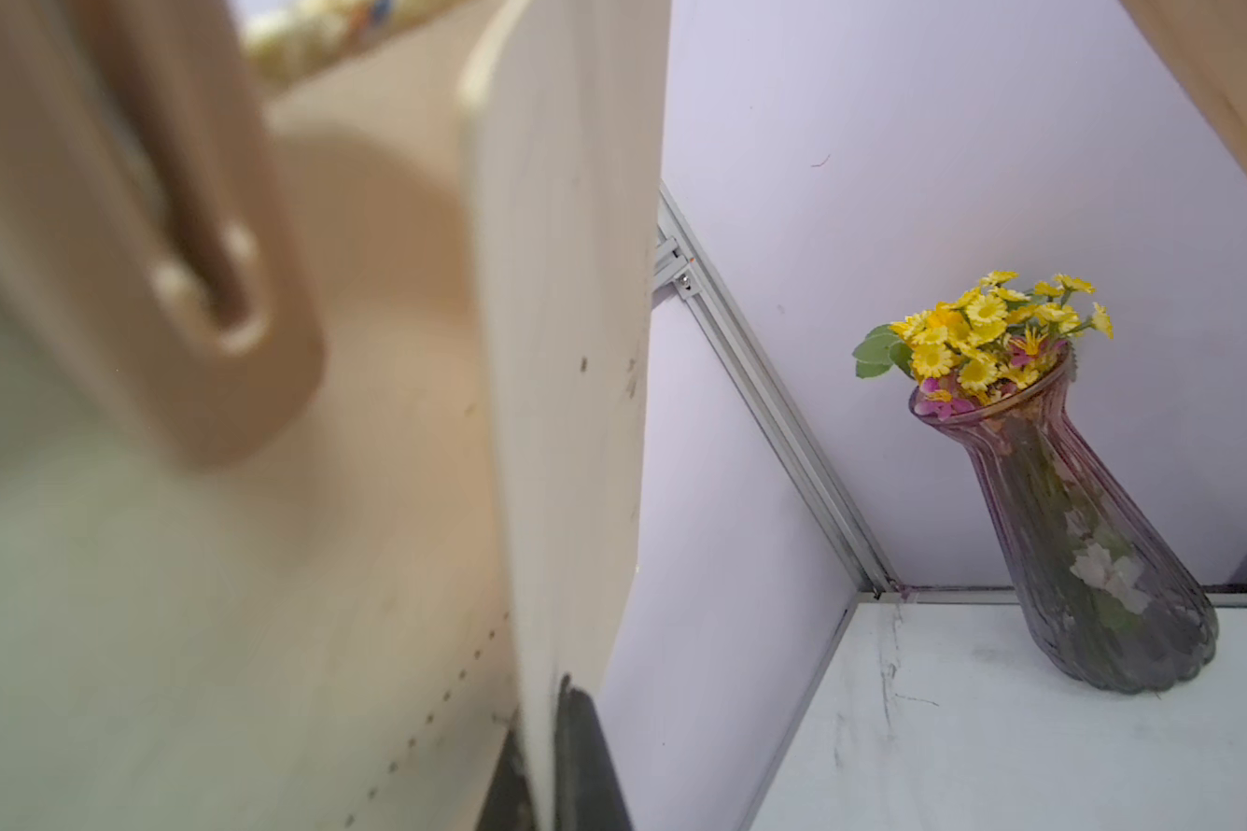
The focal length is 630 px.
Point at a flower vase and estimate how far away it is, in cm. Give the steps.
Position in the image: (1120, 615)
Edge pixels: (1000, 400), (1159, 689)
Size in pixels = sqrt((1159 - 1000)^2 + (689 - 400)^2) = 330 px
Physical size: about 21.0 cm
Depth = focal length * physical size / size in pixels = 630 * 21.0 / 330 = 40.1 cm
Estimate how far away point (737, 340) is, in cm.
63.8
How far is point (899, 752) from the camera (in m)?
0.478
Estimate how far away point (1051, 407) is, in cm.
39.0
